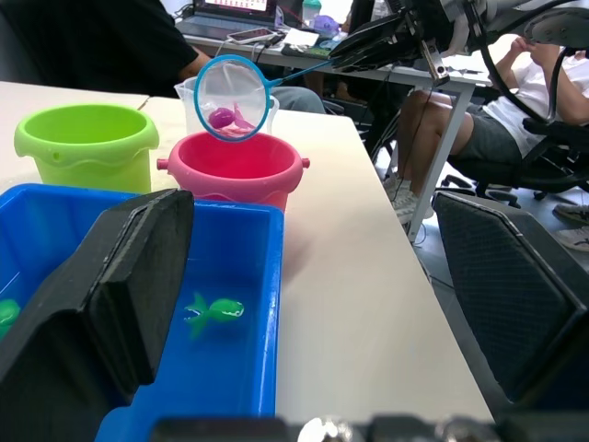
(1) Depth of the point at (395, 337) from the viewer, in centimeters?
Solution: Roughly 28.4 centimeters.
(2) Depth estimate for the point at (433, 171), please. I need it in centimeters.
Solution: Somewhere near 134.7 centimeters.
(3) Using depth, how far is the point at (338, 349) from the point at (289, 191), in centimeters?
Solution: Somewhere around 13.0 centimeters.
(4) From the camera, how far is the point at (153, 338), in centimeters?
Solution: The depth is 6.9 centimeters.
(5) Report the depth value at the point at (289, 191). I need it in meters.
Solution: Roughly 0.301 meters.
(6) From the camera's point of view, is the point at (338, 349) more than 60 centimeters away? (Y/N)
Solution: N
